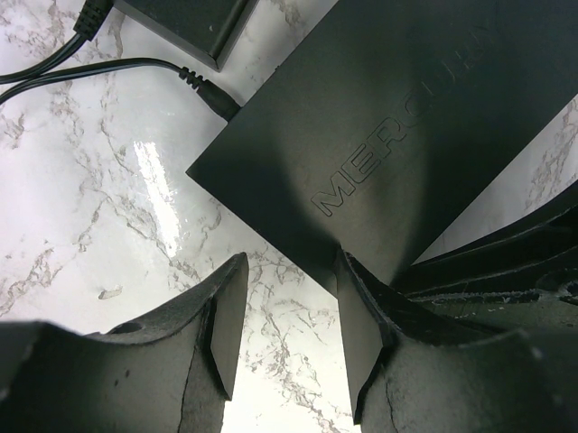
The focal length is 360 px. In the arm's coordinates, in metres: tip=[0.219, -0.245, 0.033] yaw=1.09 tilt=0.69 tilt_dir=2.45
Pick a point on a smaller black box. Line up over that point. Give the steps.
Smaller black box: at (185, 23)
Spot straight below the gripper: (290, 262)
Offset right in the image ≈ -0.035 m
Offset up in the image ≈ 0.087 m
Image right, in the arm's axes = (cos(yaw), sin(yaw)) = (cos(1.09), sin(1.09)) = (0.462, 0.887)
Image up, in the arm's axes = (-sin(yaw), cos(yaw)) = (-0.887, 0.462)
Move = offset right · image right + offset up · image up = -0.035 · (0.462, 0.887) + 0.087 · (-0.887, 0.462) = (-0.093, 0.009) m
Target = tip + move = (0.219, -0.245) + (-0.093, 0.009) = (0.126, -0.236) m
Length of the move = √((-0.093)² + 0.009²) = 0.093 m
Lined up to begin with (within 0.02 m)? 0.093 ≥ 0.02, so no
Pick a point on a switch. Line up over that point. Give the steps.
Switch: at (407, 118)
Spot straight below the gripper: (290, 262)
Offset right in the image ≈ 0.047 m
Offset up in the image ≈ 0.059 m
Image right, in the arm's axes = (cos(yaw), sin(yaw)) = (cos(1.09), sin(1.09)) = (0.462, 0.887)
Image up, in the arm's axes = (-sin(yaw), cos(yaw)) = (-0.887, 0.462)
Move = offset right · image right + offset up · image up = 0.047 · (0.462, 0.887) + 0.059 · (-0.887, 0.462) = (-0.031, 0.069) m
Target = tip + move = (0.219, -0.245) + (-0.031, 0.069) = (0.188, -0.176) m
Length of the move = √((-0.031)² + 0.069²) = 0.076 m
Lined up to begin with (within 0.02 m)? 0.076 ≥ 0.02, so no
